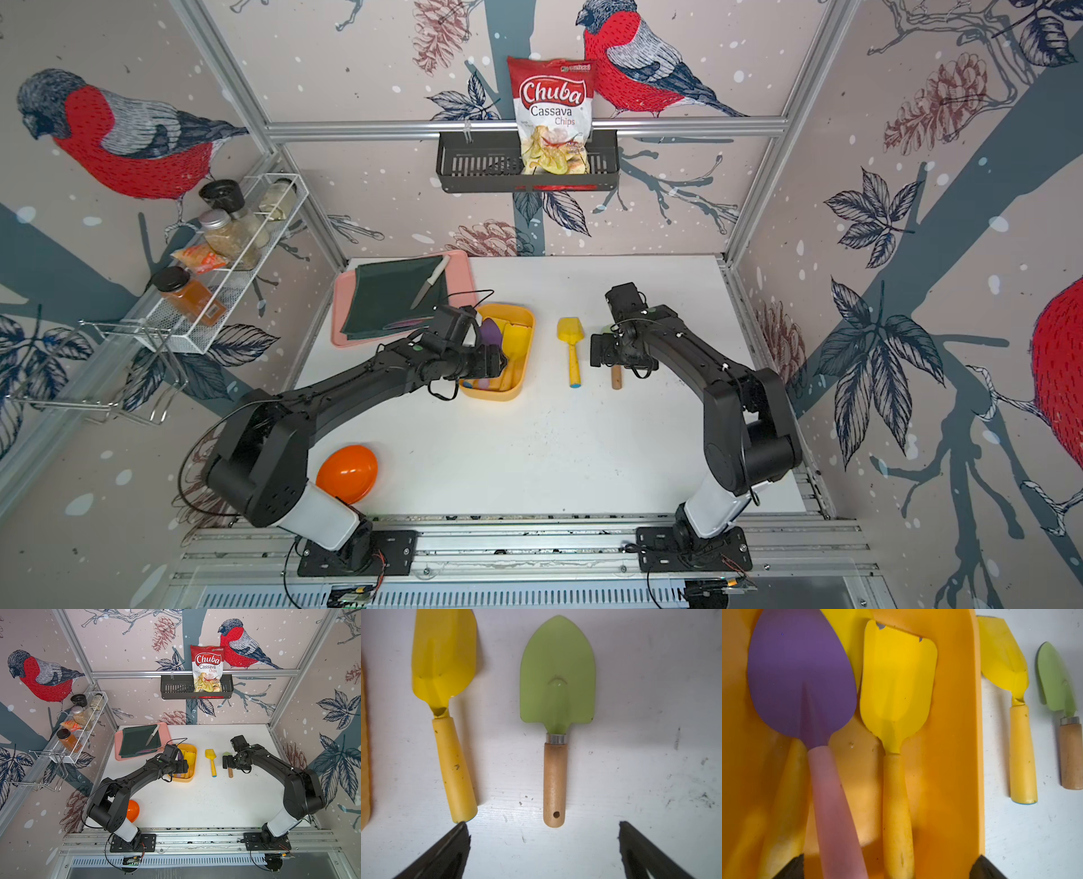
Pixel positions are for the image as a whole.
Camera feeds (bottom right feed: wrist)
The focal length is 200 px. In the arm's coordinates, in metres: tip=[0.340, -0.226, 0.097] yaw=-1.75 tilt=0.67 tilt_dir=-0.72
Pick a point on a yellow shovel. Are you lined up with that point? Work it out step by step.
Yellow shovel: pixel (898, 683)
Spot straight below the gripper: (852, 823)
Gap right in the picture ~ 0.033 m
Gap up in the picture ~ 0.112 m
Picture right, in the arm's axes = (cos(yaw), sin(yaw)) = (cos(-1.75), sin(-1.75)) = (-0.178, -0.984)
Picture up, in the arm's axes = (-sin(yaw), cos(yaw)) = (0.984, -0.178)
Move = gap right * picture right + gap up * picture up = 0.033 * (-0.178, -0.984) + 0.112 * (0.984, -0.178) = (0.104, -0.052) m
New position = tip + move = (0.340, -0.226) + (0.104, -0.052) = (0.444, -0.278) m
Distance to move = sqrt(0.104**2 + (-0.052)**2) = 0.116 m
Lined up (within 0.02 m)? 0.116 >= 0.02, so no
